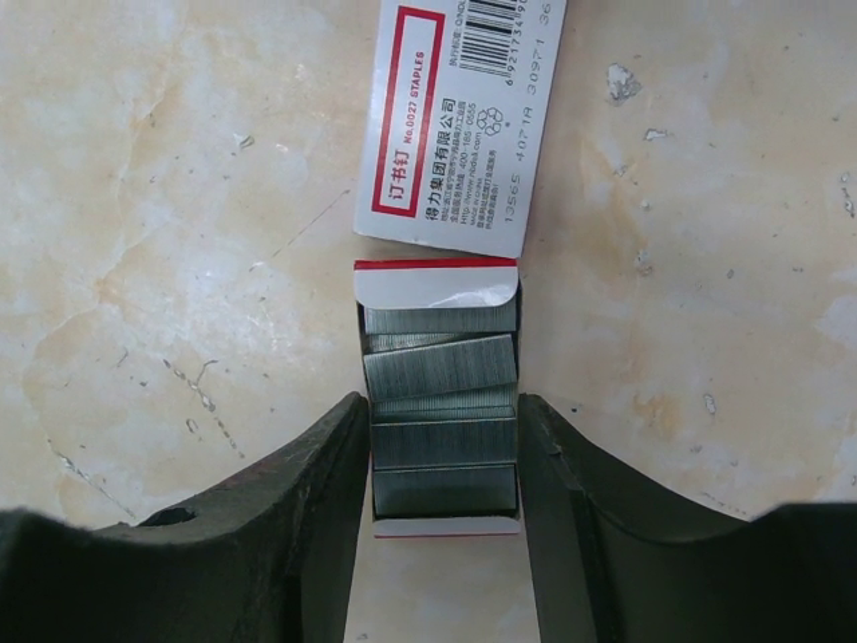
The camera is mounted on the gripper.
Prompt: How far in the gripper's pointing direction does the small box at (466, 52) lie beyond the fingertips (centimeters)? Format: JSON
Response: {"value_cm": 4.3}

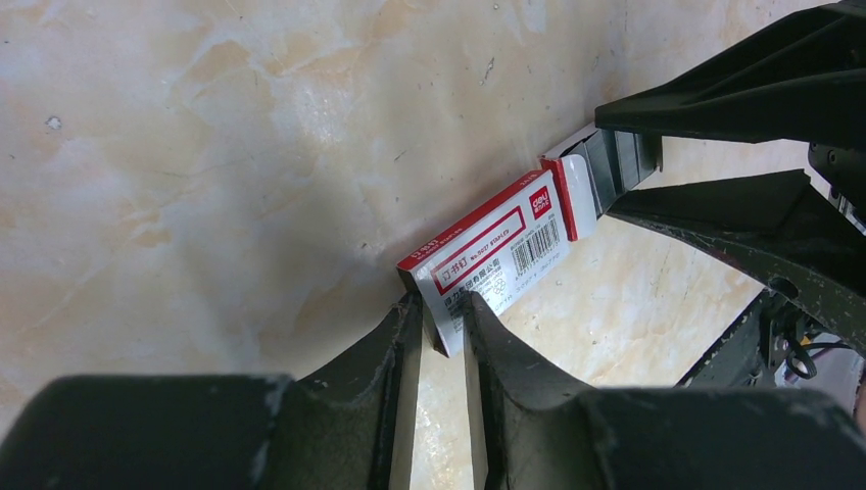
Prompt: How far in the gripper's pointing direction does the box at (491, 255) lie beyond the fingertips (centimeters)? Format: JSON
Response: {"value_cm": 1.6}

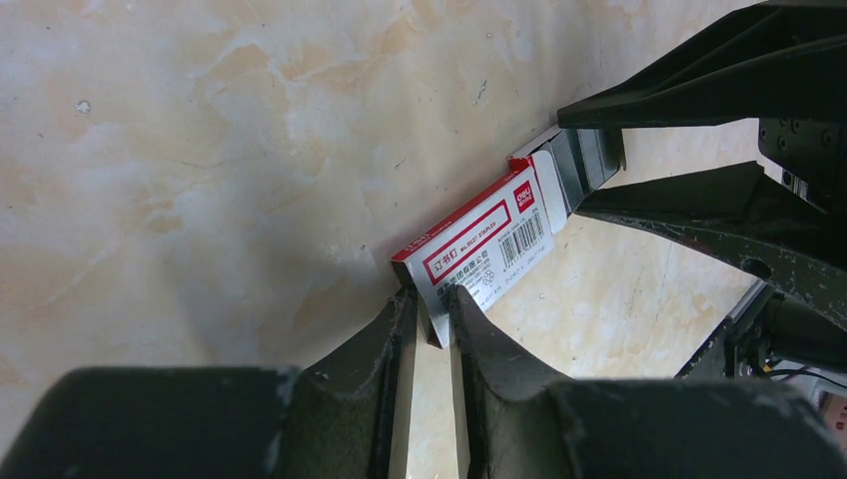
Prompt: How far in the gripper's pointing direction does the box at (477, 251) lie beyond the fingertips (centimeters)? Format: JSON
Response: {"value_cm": 1.6}

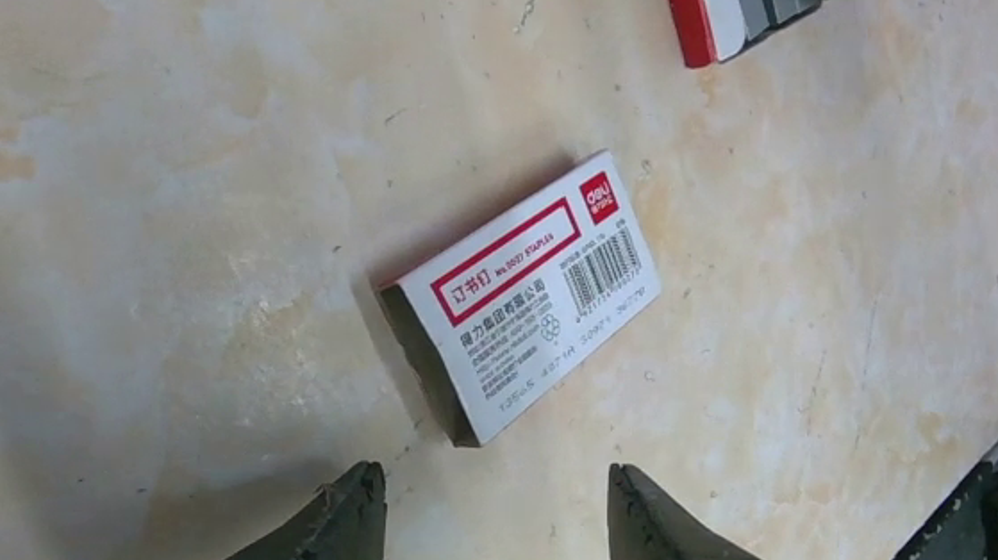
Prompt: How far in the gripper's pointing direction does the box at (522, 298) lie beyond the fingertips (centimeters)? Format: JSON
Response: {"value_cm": 3.9}

